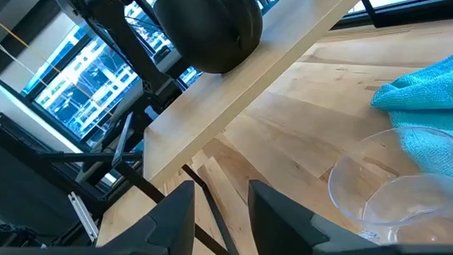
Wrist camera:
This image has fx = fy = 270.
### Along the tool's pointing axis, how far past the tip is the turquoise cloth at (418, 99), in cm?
16.1

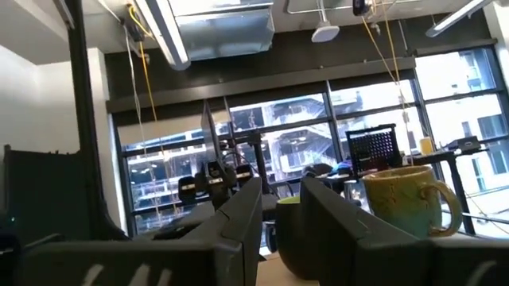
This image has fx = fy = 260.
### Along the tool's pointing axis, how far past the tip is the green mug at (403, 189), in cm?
21.5

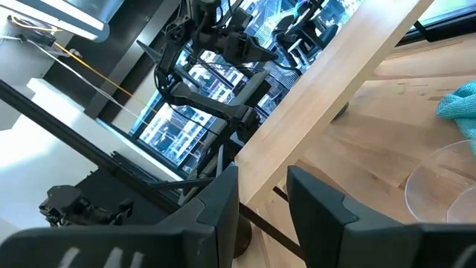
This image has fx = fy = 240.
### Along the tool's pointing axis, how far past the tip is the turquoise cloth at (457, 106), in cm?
16.8

